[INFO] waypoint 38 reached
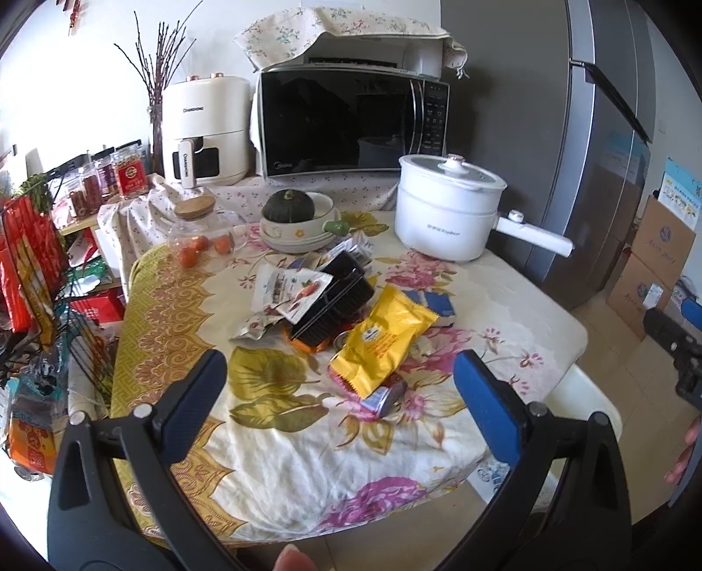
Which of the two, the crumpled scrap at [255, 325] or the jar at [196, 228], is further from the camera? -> jar
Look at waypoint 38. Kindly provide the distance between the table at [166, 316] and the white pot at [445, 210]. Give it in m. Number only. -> 0.52
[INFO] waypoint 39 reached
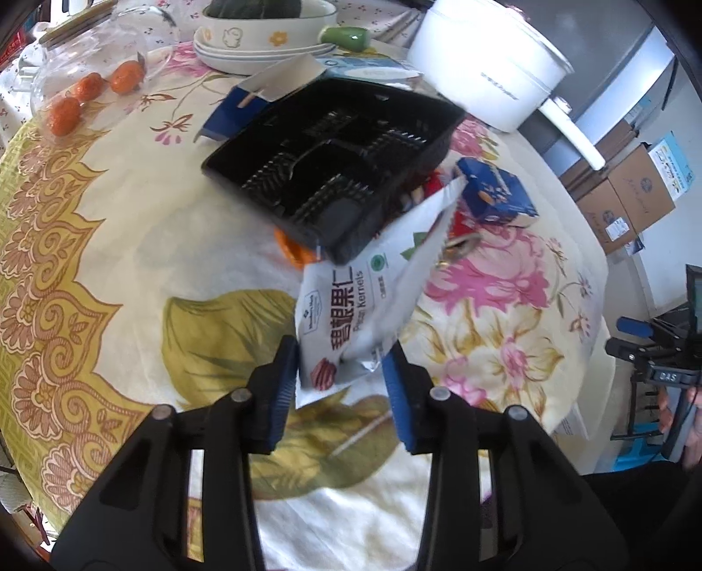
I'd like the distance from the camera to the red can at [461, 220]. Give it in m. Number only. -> 0.14
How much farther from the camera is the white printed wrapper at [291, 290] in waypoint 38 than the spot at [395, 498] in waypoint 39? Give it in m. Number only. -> 0.25
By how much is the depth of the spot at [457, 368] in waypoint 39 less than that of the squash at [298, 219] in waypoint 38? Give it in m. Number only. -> 0.34
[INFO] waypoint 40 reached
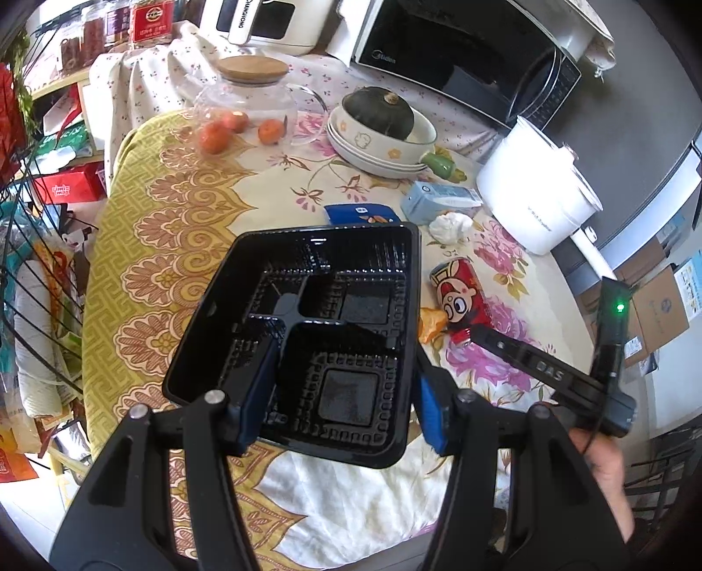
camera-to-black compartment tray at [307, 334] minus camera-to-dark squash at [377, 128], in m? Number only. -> -0.19
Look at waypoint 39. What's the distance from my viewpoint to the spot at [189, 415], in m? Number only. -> 0.07
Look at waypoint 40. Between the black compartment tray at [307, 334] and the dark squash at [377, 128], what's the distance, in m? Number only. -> 0.29
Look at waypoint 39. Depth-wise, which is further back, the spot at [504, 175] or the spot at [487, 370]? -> spot at [504, 175]
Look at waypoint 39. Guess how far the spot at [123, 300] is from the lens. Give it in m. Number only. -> 0.12
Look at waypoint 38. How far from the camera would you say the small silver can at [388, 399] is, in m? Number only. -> 0.26
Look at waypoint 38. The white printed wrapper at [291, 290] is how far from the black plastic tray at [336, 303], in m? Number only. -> 0.09
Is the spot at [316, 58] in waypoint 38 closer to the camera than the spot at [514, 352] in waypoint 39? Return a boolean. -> False
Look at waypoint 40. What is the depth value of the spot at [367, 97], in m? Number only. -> 0.30
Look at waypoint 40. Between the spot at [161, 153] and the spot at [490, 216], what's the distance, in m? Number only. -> 0.53
